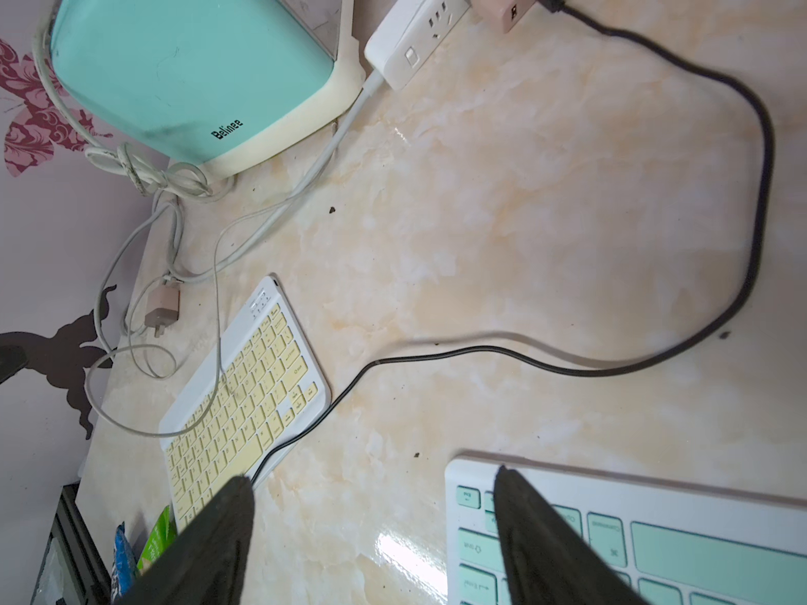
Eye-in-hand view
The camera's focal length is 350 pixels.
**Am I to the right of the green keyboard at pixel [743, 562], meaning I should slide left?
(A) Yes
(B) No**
B

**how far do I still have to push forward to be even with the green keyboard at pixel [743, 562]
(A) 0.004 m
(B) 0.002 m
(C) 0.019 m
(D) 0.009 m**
C

